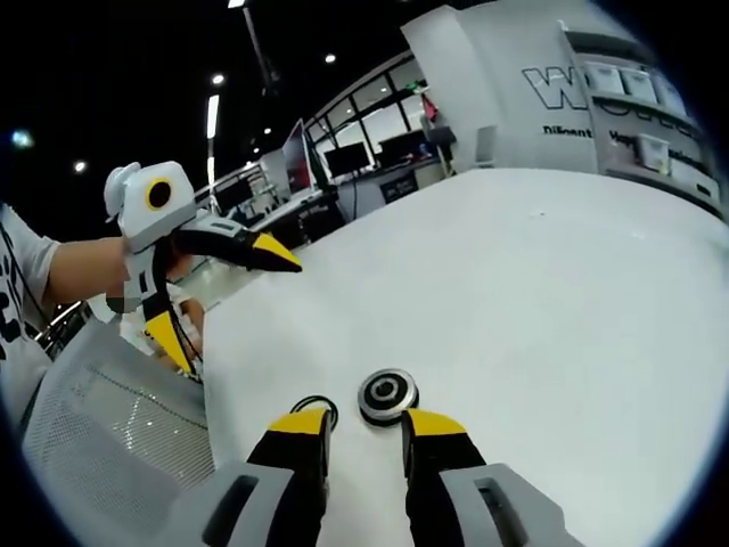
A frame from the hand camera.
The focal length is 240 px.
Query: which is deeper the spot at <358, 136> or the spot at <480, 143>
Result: The spot at <358, 136>.
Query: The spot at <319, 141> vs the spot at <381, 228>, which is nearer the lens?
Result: The spot at <381, 228>.
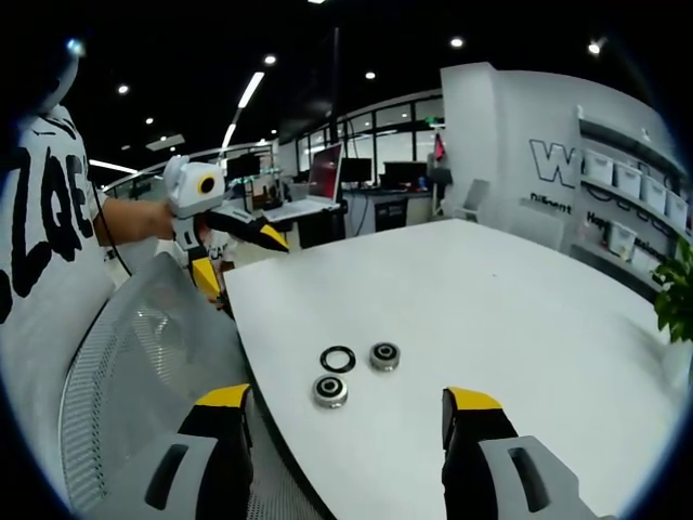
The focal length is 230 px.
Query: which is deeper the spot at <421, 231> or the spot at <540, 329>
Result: The spot at <421, 231>.
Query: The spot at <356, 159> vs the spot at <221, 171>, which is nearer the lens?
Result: The spot at <221, 171>.
